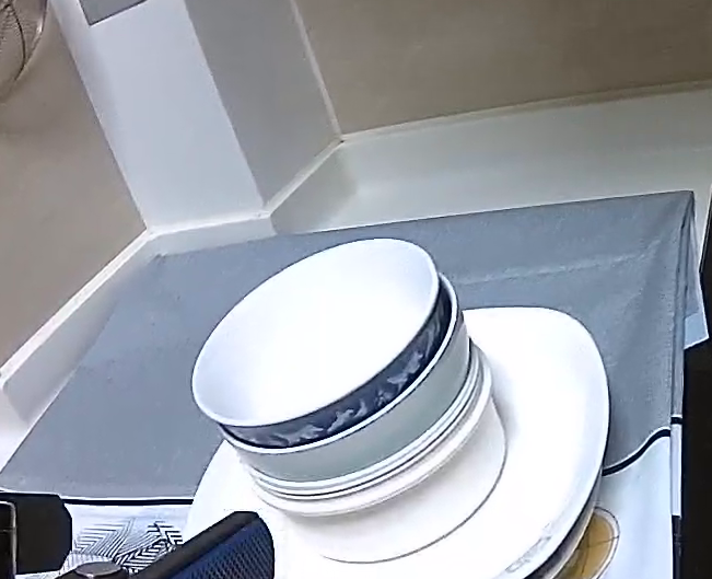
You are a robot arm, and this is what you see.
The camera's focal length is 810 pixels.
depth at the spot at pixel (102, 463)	56.4 cm
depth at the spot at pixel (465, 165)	76.3 cm
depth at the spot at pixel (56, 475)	56.9 cm
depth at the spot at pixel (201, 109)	69.6 cm
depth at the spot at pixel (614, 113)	68.2 cm
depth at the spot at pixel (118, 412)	61.5 cm
